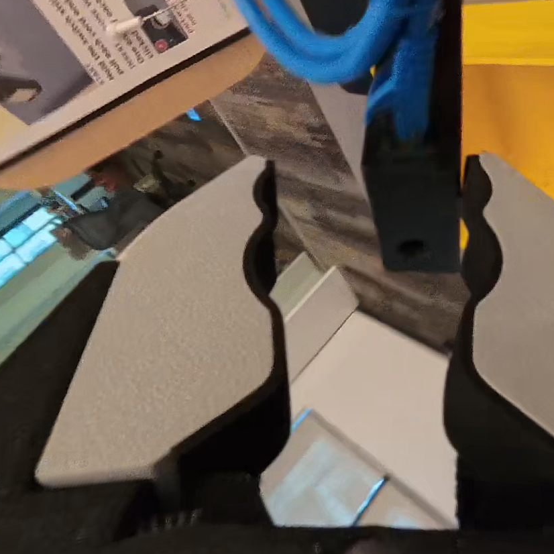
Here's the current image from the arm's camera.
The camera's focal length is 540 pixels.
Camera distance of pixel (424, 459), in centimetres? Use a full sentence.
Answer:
The camera sees pixel (424, 459) at a depth of 293.1 centimetres.
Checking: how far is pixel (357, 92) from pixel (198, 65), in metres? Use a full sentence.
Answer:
Pixel (198, 65) lies at a distance from pixel (357, 92) of about 0.254 metres.
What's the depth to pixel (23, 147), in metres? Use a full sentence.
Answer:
Pixel (23, 147) is at a depth of 0.392 metres.
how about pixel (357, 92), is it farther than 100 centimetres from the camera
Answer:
No.
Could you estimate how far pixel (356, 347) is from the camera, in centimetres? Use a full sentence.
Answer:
The camera sees pixel (356, 347) at a depth of 364.2 centimetres.
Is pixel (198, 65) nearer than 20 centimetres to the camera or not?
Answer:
No.
